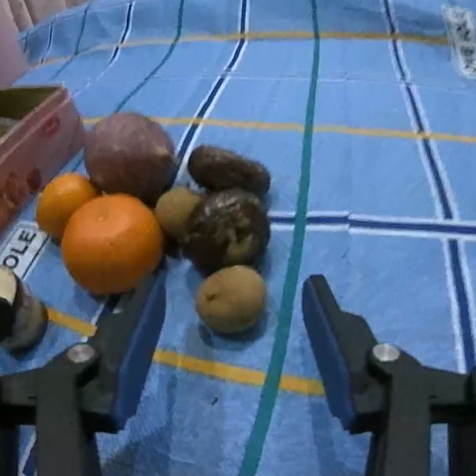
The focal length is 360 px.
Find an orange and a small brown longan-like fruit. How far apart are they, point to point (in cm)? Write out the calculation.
Orange: at (112, 241), depth ~ 14.0 cm
Small brown longan-like fruit: at (233, 296), depth ~ 12.6 cm
Gap across the image ~ 5.2 cm
Depth gap = 14.0 - 12.6 = 1.4 cm
Straight-line distance = sqrt(gap across the image**2 + depth gap**2) = sqrt(5.2**2 + 1.4**2) = 5.4 cm
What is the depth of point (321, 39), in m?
0.325
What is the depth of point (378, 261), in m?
0.146
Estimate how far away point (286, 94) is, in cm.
26.2
